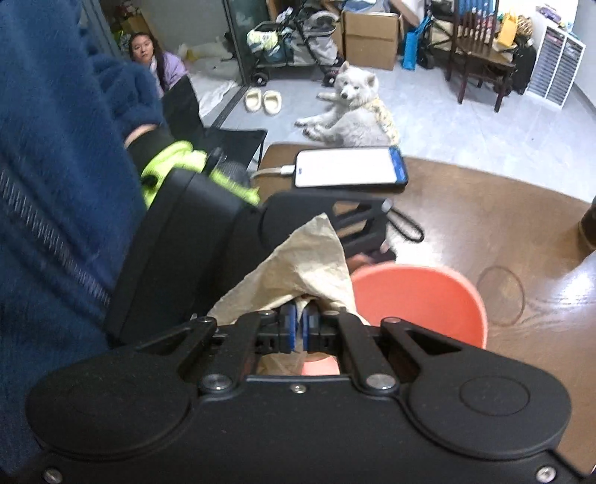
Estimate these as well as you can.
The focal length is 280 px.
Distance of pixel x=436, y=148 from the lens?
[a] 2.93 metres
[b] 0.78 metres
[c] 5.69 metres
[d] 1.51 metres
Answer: d
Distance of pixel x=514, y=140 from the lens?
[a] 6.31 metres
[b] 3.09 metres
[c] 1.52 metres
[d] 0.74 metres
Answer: c
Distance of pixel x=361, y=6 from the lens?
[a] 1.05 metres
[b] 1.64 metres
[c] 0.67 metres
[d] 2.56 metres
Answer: b
